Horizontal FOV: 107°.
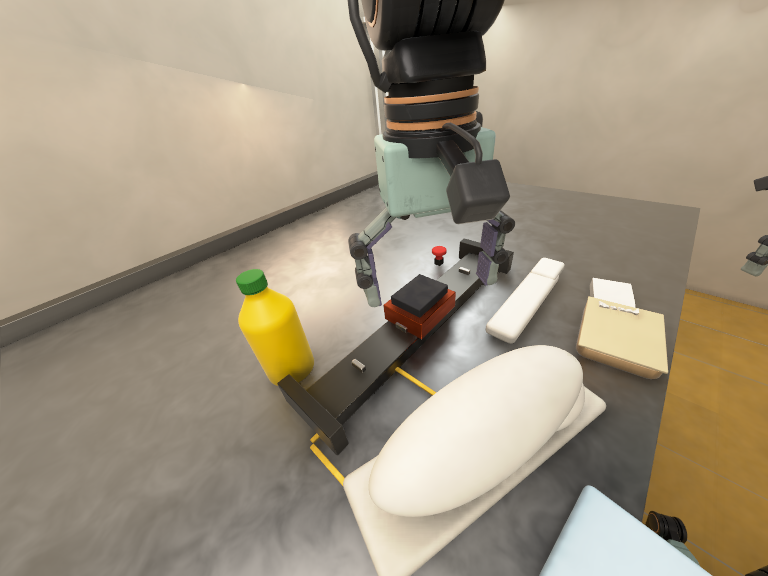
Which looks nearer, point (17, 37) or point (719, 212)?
point (17, 37)

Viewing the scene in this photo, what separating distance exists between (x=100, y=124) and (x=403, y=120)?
149.5 centimetres

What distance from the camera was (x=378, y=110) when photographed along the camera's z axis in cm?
196.6

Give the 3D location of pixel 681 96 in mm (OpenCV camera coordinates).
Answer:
(1519, -978, 1461)

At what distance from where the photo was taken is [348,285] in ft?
2.50

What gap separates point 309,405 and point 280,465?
93mm

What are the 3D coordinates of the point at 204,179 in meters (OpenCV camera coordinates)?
(-0.869, -0.525, 1.385)

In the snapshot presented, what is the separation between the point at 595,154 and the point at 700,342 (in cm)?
121.5

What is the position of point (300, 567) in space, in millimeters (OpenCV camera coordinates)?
(-96, 321, 328)

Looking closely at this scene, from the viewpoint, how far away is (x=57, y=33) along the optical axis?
0.94 meters

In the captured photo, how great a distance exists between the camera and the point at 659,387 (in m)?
0.46

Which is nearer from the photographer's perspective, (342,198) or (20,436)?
(20,436)

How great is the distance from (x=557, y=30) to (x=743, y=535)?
7.849 feet

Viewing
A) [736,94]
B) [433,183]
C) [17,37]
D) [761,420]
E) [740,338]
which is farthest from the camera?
[740,338]

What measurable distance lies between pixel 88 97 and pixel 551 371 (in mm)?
1651

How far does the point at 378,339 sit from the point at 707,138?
2.10 m

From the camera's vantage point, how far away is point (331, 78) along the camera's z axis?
5.494 feet

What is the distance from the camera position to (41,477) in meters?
0.44

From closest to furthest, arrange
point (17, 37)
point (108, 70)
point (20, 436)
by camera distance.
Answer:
point (20, 436)
point (17, 37)
point (108, 70)

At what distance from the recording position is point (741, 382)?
1314mm

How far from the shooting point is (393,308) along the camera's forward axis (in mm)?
565

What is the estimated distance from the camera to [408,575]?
305mm

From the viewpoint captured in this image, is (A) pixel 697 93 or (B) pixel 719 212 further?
(B) pixel 719 212
